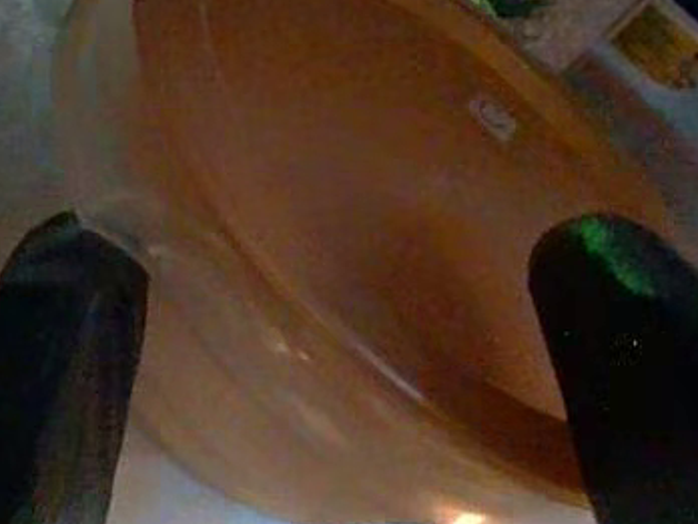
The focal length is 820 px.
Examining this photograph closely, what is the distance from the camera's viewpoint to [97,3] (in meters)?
0.11

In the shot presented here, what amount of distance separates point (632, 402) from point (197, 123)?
56 millimetres

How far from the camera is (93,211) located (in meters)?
0.10

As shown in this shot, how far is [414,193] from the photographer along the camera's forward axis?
15.4 cm

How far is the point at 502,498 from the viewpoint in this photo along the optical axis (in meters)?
0.10

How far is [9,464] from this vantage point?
0.197 ft

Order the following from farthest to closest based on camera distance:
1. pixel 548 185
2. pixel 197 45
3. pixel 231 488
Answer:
pixel 548 185 → pixel 231 488 → pixel 197 45

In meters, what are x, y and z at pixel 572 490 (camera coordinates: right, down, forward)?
(0.025, 0.026, 0.096)

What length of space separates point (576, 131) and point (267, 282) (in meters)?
0.12

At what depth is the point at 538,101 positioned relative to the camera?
18.4 cm

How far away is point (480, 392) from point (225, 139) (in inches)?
1.68

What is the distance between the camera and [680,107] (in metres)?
0.43

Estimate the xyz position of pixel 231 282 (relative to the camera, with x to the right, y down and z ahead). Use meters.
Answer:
(-0.013, 0.002, 0.088)

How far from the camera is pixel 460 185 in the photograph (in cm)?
16.2

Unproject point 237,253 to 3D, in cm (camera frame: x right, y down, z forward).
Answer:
(-1.2, -0.1, 8.8)

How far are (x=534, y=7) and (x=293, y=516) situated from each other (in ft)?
0.82

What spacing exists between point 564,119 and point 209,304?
0.390 ft

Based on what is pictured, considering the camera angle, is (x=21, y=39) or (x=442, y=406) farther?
(x=21, y=39)

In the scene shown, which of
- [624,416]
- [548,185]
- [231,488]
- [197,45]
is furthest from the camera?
[548,185]

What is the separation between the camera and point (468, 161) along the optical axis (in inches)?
6.57

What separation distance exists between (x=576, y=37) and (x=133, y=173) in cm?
29.6

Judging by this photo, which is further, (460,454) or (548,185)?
(548,185)
